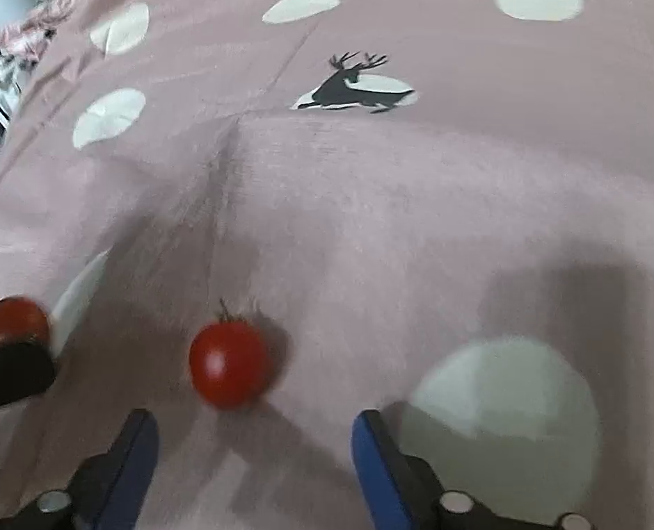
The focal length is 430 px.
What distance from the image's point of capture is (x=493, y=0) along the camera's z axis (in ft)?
0.871

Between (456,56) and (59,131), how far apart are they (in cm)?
32.2

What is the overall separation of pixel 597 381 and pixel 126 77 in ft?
1.305

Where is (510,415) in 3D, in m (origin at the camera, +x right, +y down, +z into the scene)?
(0.061, 0.046, 0.122)

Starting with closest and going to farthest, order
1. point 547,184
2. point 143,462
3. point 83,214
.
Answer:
point 143,462 < point 547,184 < point 83,214

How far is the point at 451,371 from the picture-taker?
13.6 cm

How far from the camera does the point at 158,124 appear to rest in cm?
26.6

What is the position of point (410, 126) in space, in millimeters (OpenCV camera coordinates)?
(34, -56, 163)

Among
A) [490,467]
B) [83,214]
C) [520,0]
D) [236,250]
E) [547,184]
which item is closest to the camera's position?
[490,467]

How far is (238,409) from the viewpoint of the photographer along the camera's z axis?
5.67 inches

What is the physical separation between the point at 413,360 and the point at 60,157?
11.79 inches

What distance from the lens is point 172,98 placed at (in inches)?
11.13

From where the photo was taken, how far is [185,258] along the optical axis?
6.57 inches

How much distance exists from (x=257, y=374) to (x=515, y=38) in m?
0.263

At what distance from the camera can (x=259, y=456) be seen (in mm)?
133

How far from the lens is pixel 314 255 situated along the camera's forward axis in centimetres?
16.9

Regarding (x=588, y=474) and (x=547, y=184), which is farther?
(x=547, y=184)

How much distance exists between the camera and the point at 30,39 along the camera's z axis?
438 mm

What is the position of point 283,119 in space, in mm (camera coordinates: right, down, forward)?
(-18, -66, 184)

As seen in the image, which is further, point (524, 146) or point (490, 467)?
point (524, 146)

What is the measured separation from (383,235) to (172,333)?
0.299 feet

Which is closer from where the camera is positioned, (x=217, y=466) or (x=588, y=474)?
(x=588, y=474)

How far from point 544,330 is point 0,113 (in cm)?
70.3
